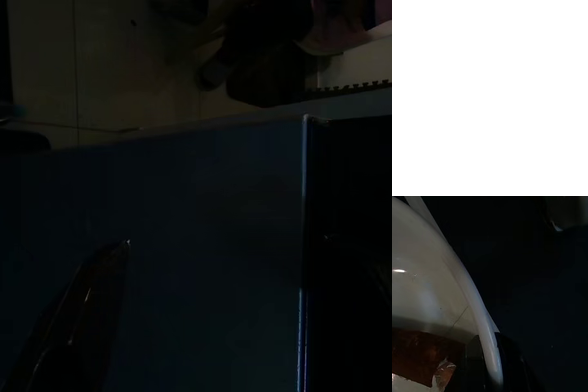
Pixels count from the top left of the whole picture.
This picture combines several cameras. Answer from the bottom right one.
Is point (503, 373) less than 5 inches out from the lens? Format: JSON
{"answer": true}
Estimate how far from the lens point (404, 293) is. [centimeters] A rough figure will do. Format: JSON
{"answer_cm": 13}
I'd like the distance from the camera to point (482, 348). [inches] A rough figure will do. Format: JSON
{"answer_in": 3}
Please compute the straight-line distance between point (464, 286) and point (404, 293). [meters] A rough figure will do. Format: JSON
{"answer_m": 0.06}
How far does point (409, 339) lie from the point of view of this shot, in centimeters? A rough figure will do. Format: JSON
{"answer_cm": 13}
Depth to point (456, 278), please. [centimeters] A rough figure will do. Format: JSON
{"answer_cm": 8}
